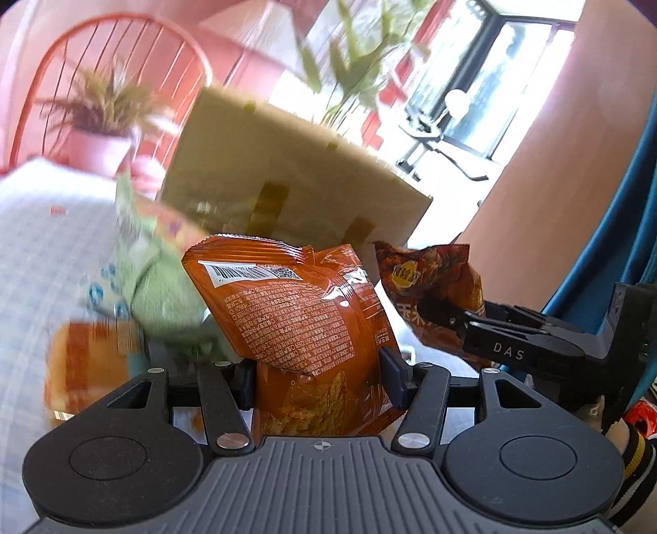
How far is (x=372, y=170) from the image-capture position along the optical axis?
12.24 inches

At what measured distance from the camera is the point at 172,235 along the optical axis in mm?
177

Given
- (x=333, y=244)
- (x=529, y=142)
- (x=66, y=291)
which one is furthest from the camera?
(x=529, y=142)

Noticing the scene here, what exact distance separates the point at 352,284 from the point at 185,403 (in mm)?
87

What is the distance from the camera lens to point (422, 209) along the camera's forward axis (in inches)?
14.23

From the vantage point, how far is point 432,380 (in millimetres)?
90

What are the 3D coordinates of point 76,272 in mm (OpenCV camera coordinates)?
(-265, -8, 250)

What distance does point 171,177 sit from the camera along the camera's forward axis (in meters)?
0.260

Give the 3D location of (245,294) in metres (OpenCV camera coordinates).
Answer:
(-0.027, 0.005, 0.105)

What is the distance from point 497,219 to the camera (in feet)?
2.105

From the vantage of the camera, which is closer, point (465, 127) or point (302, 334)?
point (302, 334)

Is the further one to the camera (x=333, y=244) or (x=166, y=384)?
(x=333, y=244)

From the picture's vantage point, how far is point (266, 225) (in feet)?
1.034

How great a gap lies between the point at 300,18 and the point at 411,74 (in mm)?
381

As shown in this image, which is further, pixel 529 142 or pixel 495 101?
pixel 495 101

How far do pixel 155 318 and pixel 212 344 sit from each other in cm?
5.5

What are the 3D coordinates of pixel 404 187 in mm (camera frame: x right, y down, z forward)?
(94, -106, 335)

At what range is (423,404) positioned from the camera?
2.97 inches

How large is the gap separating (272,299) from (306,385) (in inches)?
1.31

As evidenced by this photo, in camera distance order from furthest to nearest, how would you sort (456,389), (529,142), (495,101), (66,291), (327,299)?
(495,101), (529,142), (66,291), (327,299), (456,389)

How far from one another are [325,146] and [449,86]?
208.6 cm

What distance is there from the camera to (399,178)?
1.069ft

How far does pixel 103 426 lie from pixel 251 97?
272 mm
